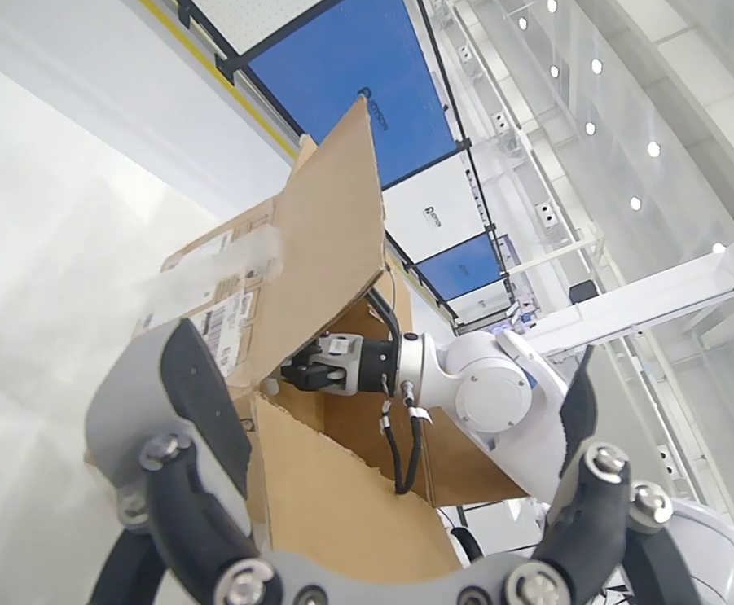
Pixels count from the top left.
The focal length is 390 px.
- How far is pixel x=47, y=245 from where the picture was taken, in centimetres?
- 33.0 cm
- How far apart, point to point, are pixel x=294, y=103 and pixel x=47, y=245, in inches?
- 106.5 in
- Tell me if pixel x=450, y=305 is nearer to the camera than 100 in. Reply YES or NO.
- NO
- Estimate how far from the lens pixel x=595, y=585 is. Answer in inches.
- 2.3 in
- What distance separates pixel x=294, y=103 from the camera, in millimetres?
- 2700 mm
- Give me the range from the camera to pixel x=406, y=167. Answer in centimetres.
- 337.9 cm
